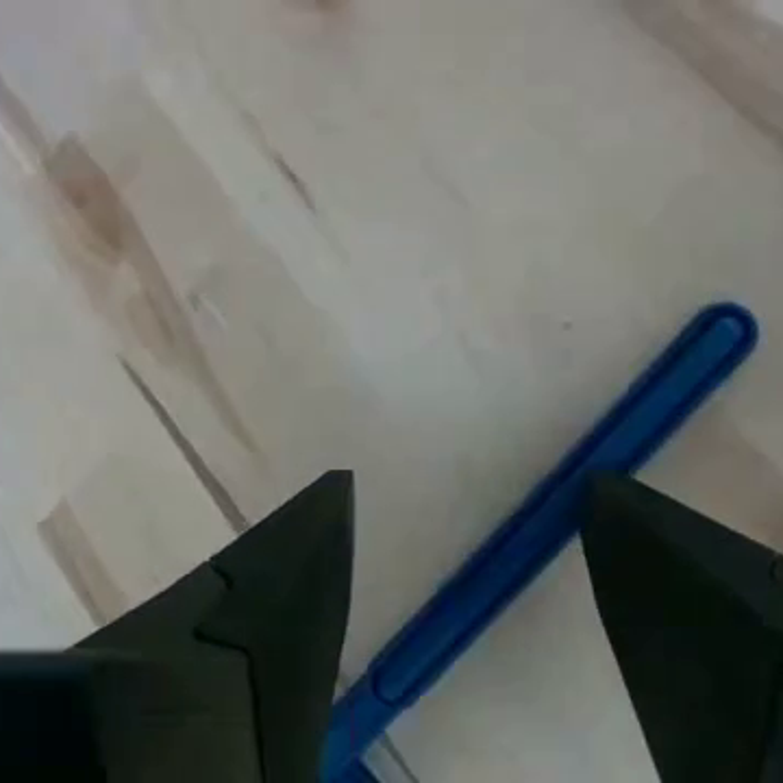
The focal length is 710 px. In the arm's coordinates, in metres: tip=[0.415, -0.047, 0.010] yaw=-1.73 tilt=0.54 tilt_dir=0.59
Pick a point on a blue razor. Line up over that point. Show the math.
Blue razor: pixel (597, 444)
Going straight down, the gripper lands at: (513, 493)
Error right in the picture ≈ 0.015 m
Error up in the picture ≈ 0.008 m
Picture right, in the arm's axes = (cos(yaw), sin(yaw)) = (cos(-1.73), sin(-1.73)) = (-0.159, -0.987)
Picture up, in the arm's axes = (-sin(yaw), cos(yaw)) = (0.987, -0.159)
Move = error right × picture right + error up × picture up = 0.015 × (-0.159, -0.987) + 0.008 × (0.987, -0.159) = (0.006, -0.016) m
New position = tip + move = (0.415, -0.047) + (0.006, -0.016) = (0.421, -0.063) m
Length of the move = √(0.006² + (-0.016)²) = 0.017 m
Lined up to begin with (within 0.02 m)? 0.017 < 0.02, so yes
